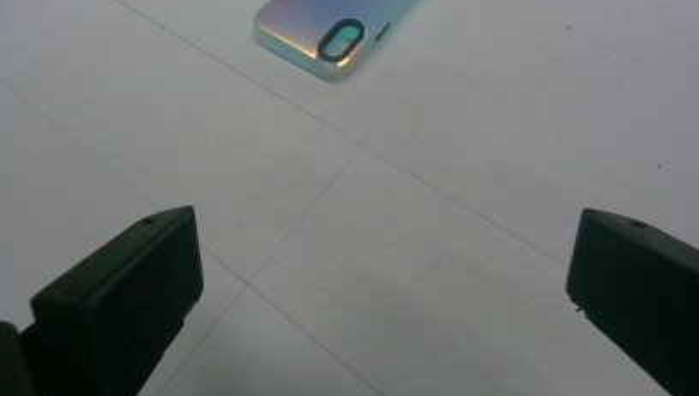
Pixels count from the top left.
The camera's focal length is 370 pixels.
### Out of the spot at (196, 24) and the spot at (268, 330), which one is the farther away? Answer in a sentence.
That's the spot at (196, 24).

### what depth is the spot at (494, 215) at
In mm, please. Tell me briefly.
Estimated at 181 millimeters.

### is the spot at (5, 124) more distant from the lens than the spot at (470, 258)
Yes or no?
Yes.

